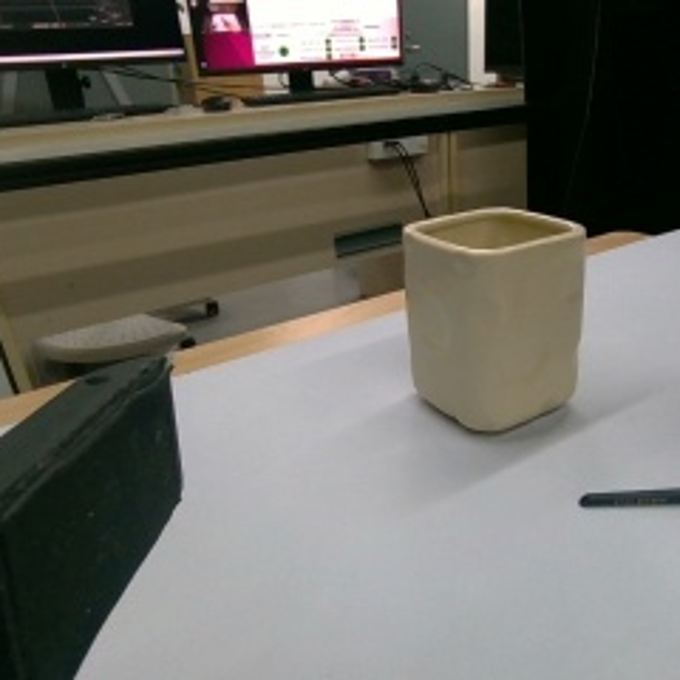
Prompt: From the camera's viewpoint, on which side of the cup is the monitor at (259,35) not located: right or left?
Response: right

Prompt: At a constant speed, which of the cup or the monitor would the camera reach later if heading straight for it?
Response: the monitor

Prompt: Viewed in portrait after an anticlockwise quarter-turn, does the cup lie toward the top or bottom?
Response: top

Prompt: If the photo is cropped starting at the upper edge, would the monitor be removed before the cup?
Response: yes

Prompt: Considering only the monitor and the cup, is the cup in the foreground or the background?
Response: the foreground

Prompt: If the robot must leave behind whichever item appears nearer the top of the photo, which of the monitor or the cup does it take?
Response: the cup

